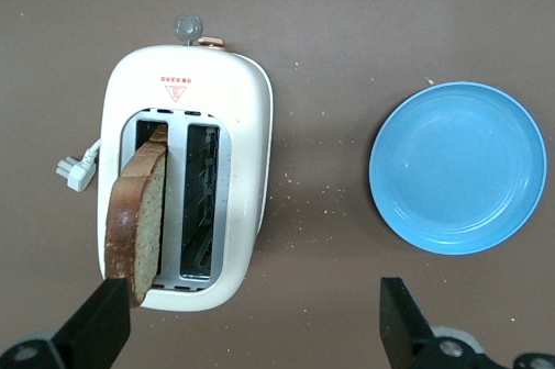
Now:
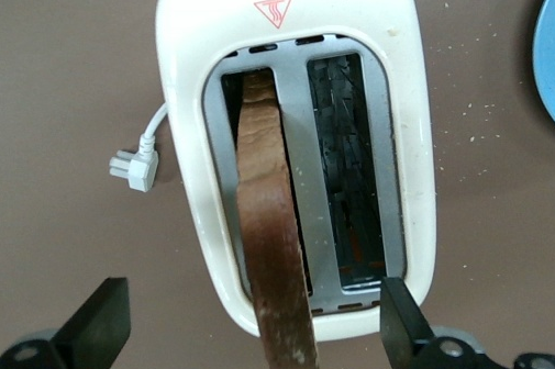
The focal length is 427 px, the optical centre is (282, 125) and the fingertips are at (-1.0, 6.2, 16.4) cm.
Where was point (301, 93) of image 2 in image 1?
[181, 142]
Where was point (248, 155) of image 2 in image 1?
[132, 165]
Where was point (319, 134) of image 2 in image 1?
[187, 169]
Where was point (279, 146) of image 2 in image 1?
[151, 165]
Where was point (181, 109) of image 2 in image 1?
[108, 134]
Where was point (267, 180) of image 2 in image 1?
[133, 179]
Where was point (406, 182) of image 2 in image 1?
[229, 211]
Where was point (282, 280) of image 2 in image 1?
[123, 229]
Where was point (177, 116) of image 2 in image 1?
[104, 137]
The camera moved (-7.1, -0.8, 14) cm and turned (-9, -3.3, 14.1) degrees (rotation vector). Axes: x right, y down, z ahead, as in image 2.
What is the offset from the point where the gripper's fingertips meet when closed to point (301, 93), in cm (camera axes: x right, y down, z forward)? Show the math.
Match in image 1: (181, 142)
Lens distortion: small
With the camera's turn undone = (181, 142) rotated by (9, 3.3, -14.1) degrees = (205, 97)
Disparity in x = 205 - 301 = -96 px
Pixels from centre = 205 - 282 = -77 px
Depth = (focal length * move right - pixels from centre * move ahead) / disparity = (427 * (-7.1) - (-77) * 14) / (-96) = (-3031.7 - (-1078)) / (-96) = -1953.7 / (-96) = 20.4 cm
Right of the camera = (x - centre x) * depth / focal length = (301 - 282) * 20.4 / 427 = 0.9 cm
Down from the camera = (y - centre y) * depth / focal length = (93 - 125) * 20.4 / 427 = -1.5 cm
Offset = (right, down, depth) - fingertips = (0.9, -1.5, 20.4) - (-1.0, 6.2, 16.4) = (1.9, -7.7, 4.0) cm
Would the fingertips close on that exact spot? no
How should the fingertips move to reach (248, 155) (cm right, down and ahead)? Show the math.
Match in image 1: (132, 165)
Lens distortion: small
With the camera's turn undone = (132, 165) rotated by (9, 3.3, -14.1) degrees = (166, 130)
Disparity in x = 166 - 248 = -82 px
Pixels from centre = 166 - 282 = -116 px
Depth = (focal length * move right - pixels from centre * move ahead) / disparity = (427 * (-7.1) - (-116) * 14) / (-82) = (-3031.7 - (-1624)) / (-82) = -1407.7 / (-82) = 17.2 cm
Right of the camera = (x - centre x) * depth / focal length = (248 - 282) * 17.2 / 427 = -1.4 cm
Down from the camera = (y - centre y) * depth / focal length = (155 - 125) * 17.2 / 427 = 1.2 cm
Offset = (right, down, depth) - fingertips = (-1.4, 1.2, 17.2) - (-1.0, 6.2, 16.4) = (-0.4, -5.0, 0.8) cm
Would the fingertips close on that exact spot? no
